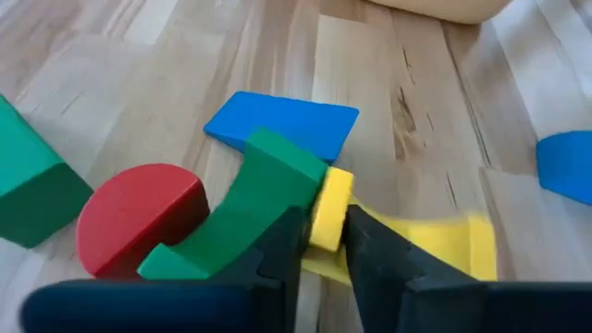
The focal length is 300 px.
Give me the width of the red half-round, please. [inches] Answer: 1.0 inches
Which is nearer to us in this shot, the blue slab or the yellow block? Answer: The yellow block is in front.
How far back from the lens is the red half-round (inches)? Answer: I'd estimate 3.4 inches.
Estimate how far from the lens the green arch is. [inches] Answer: The green arch sits about 4.1 inches away.
